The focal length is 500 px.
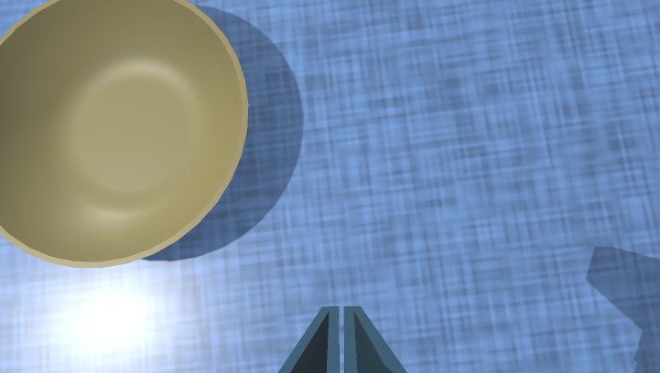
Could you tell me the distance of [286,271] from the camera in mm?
270

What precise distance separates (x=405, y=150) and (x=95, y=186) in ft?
0.579

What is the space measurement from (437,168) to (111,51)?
19.9 centimetres

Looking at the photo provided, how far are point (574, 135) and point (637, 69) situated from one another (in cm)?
5.3

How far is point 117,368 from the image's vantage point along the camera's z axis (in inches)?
10.64

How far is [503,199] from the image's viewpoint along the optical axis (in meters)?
0.266

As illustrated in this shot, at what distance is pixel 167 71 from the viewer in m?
0.293

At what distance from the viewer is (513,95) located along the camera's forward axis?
0.903 ft

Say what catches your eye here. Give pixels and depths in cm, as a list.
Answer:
- bowl (103, 125): 29.2 cm

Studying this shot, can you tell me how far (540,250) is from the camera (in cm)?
25.9

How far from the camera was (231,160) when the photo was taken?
252 mm

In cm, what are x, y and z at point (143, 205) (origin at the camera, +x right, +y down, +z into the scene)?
(-10.4, 1.1, 28.0)

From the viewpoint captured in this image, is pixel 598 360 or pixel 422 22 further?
pixel 422 22

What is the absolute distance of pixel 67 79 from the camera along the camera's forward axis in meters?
0.292

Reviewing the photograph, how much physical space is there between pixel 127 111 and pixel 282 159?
95mm

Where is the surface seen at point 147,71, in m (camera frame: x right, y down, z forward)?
(-0.106, -0.067, 0.295)
